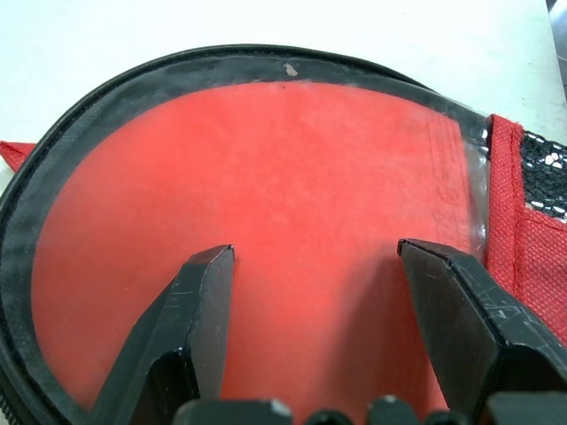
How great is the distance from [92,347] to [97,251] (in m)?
0.029

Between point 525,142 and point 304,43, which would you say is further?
point 304,43

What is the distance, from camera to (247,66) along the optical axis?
0.500ft

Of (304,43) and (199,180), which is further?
(304,43)

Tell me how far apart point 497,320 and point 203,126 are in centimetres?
11.3

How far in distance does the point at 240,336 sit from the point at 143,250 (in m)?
0.040

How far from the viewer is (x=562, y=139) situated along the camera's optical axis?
15.4 cm

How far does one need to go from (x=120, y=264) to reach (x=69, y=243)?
0.018 metres

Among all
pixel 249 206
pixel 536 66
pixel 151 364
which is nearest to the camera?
pixel 151 364

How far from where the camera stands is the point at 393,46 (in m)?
0.185

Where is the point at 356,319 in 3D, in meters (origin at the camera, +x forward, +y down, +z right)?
(0.101, 0.030, 0.021)

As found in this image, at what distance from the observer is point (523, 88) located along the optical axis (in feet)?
0.562

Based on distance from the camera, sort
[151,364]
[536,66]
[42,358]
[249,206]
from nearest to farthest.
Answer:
[151,364], [42,358], [249,206], [536,66]

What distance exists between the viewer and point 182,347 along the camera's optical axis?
60 millimetres

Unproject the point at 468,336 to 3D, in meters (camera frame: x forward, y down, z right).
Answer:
(0.067, 0.024, 0.036)

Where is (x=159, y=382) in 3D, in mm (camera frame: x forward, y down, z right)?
(59, 29, -21)

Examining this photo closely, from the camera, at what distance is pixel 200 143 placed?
0.130 metres

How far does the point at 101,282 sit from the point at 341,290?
0.071m

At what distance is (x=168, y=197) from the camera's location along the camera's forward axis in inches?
4.63

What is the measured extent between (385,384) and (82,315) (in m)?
0.085

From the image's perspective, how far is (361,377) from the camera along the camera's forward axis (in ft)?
0.306

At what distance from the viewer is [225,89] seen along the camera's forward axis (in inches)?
5.69

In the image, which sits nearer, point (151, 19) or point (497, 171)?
point (497, 171)
